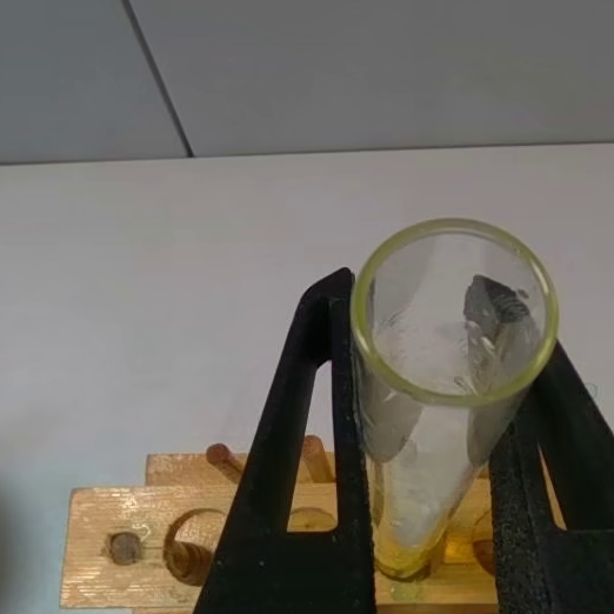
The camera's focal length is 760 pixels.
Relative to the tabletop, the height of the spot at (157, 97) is 2 inches.
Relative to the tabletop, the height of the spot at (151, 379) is 0 inches.
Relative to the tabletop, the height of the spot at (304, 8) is 4 inches.
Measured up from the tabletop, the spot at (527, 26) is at 3 inches.
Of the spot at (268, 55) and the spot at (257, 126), the spot at (268, 55) is higher.
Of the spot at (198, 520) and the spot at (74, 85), the spot at (198, 520) is higher.
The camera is 12 inches above the tabletop.
